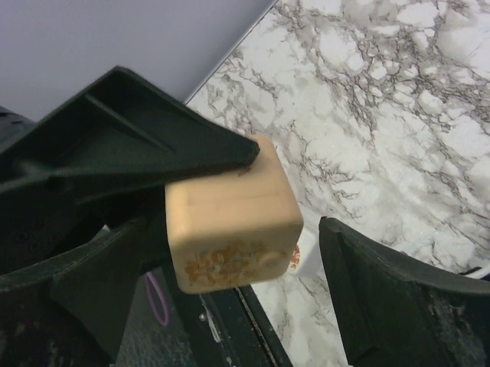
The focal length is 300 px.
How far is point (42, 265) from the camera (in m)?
0.088
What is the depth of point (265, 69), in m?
0.577
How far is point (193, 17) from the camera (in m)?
0.611
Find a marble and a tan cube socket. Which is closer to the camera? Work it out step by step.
Marble: pixel (368, 91), depth ≈ 44.8 cm
Tan cube socket: pixel (235, 222), depth ≈ 11.6 cm
Depths: 11.6 < 44.8
Closer: tan cube socket
